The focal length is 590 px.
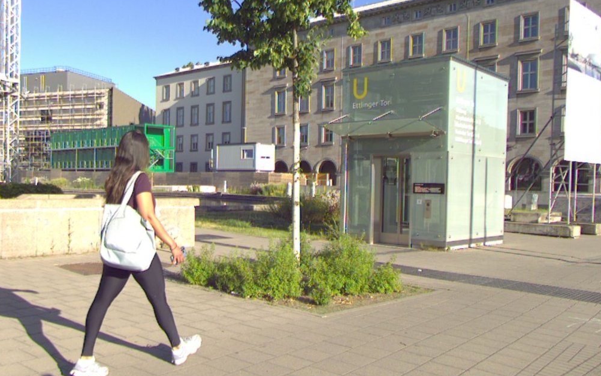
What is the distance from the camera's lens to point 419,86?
1455 cm

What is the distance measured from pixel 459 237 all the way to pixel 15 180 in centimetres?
1101

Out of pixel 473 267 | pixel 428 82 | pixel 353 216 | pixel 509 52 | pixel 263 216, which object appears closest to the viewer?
pixel 473 267

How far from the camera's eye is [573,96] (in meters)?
19.5

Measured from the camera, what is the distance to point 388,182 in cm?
1591

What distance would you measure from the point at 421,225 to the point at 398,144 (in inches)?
75.2

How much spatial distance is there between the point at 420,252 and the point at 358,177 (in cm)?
324

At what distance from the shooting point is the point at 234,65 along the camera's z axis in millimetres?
8528

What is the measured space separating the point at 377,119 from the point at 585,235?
29.8ft

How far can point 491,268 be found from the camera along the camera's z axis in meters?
10.9

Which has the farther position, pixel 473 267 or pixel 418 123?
pixel 418 123

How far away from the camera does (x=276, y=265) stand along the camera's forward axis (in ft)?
24.0

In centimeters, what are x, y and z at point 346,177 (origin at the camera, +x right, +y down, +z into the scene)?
(111, -26, 1557)

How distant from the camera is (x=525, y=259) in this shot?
12.5 m

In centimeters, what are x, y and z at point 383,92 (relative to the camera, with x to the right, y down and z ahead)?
(194, -225, 1509)

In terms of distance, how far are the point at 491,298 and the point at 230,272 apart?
332 centimetres

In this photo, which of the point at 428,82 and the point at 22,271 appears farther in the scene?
the point at 428,82

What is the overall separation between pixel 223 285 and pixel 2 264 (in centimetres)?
341

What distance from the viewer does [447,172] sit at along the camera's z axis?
14.2m

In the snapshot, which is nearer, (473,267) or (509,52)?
(473,267)

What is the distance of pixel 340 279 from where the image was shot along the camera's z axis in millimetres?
7731

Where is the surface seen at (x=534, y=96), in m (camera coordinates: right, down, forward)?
(20.27, -7.74, 57.52)

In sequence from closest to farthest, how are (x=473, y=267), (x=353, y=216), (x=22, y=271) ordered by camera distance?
(x=22, y=271), (x=473, y=267), (x=353, y=216)
